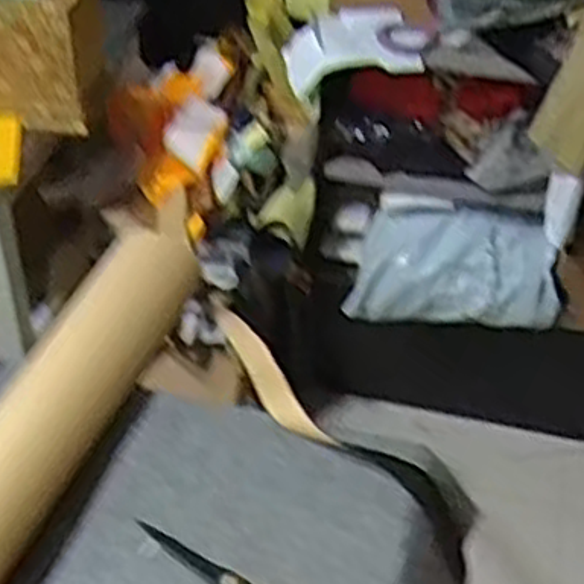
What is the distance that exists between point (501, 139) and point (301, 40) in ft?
1.202

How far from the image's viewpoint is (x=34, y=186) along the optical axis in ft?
5.314

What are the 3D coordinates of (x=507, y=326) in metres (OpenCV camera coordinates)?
(0.372, 0.059, 1.706)

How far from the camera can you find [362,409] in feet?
6.241

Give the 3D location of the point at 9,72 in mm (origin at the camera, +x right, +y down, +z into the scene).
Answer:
(-405, -315, 1386)

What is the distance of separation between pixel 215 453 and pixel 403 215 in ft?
2.709

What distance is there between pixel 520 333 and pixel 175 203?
0.653 meters

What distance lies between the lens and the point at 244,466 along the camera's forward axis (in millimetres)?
956

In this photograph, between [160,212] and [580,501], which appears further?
[580,501]

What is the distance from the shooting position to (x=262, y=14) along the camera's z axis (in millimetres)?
1608

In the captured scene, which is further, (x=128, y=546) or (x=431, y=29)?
(x=431, y=29)

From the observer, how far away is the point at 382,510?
921 mm

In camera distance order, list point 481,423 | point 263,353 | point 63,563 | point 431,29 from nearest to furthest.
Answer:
point 63,563, point 263,353, point 431,29, point 481,423

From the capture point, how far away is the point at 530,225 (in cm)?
164.2

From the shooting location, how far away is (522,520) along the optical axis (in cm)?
172.6

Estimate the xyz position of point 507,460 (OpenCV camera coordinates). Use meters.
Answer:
(0.388, 0.304, 1.781)

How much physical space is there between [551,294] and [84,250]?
2.628 ft

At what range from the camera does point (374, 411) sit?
6.244ft

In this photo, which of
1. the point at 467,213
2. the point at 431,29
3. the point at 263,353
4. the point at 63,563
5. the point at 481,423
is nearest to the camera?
the point at 63,563

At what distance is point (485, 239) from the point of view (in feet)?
5.486

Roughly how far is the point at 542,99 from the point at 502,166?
0.151 m

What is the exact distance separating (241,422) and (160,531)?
0.501 feet

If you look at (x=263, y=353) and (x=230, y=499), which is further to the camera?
(x=263, y=353)
